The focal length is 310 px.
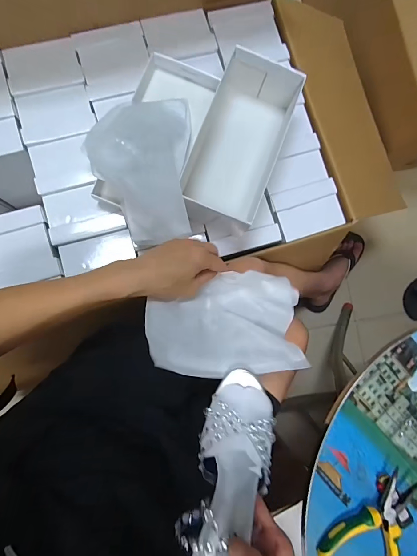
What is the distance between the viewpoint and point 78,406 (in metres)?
0.488

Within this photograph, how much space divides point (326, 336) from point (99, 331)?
25.87 inches

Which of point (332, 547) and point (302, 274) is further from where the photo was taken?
point (302, 274)

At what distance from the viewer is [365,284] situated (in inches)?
40.23

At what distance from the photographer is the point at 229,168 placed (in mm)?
606

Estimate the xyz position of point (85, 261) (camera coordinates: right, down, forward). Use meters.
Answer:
(-0.233, -0.031, 0.586)

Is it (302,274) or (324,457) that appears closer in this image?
(324,457)

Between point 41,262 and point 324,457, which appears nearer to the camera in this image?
point 324,457

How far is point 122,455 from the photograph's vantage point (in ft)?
1.353

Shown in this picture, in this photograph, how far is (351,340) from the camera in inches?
34.67

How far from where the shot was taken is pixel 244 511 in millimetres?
339

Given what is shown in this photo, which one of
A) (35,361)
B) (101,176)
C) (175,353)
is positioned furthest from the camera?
(35,361)

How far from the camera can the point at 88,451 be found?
0.393 m

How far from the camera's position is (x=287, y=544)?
1.087ft

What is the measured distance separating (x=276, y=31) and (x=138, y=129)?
0.399 m

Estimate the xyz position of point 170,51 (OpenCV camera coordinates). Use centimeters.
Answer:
(-7.8, -46.5, 63.9)

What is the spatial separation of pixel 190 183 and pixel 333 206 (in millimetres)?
298

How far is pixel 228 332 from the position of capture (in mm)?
429

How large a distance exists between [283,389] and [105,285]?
0.355m

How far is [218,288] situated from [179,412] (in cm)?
23.2

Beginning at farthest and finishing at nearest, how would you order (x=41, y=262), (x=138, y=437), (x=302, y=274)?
(x=302, y=274)
(x=41, y=262)
(x=138, y=437)

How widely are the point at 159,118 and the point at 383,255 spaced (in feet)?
2.746

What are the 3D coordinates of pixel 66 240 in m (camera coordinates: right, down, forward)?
(-0.268, -0.070, 0.586)
